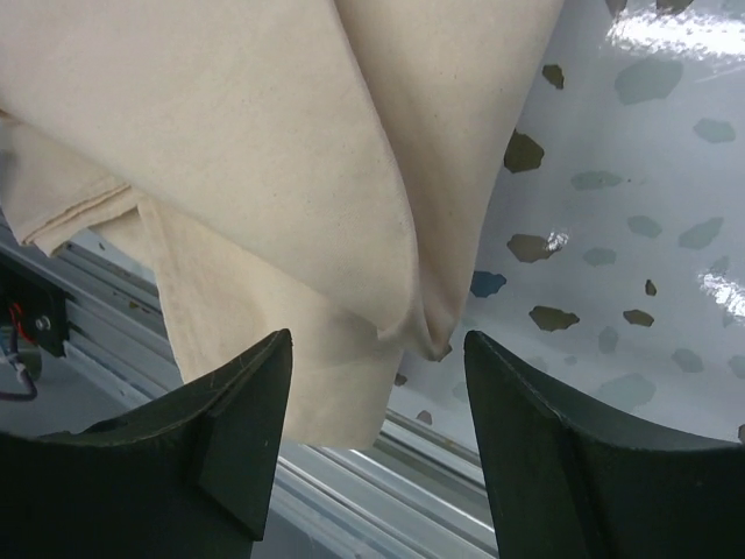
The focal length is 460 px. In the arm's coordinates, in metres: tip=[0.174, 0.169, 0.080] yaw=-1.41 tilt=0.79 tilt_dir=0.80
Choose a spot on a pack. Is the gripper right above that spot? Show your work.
Pack: at (234, 140)
Going straight down, the gripper lands at: (377, 341)
Offset right in the image ≈ -0.050 m
Offset up in the image ≈ 0.064 m
Image right, in the arm's axes = (cos(yaw), sin(yaw)) = (cos(-1.41), sin(-1.41)) = (0.160, -0.987)
Image up, in the arm's axes = (-sin(yaw), cos(yaw)) = (0.987, 0.160)
Move = offset right × image right + offset up × image up = -0.050 × (0.160, -0.987) + 0.064 × (0.987, 0.160) = (0.055, 0.060) m
New position = tip + move = (0.174, 0.169) + (0.055, 0.060) = (0.229, 0.229) m
Length of the move = √(0.055² + 0.060²) = 0.081 m
Lined up (within 0.02 m)? 0.081 ≥ 0.02, so no
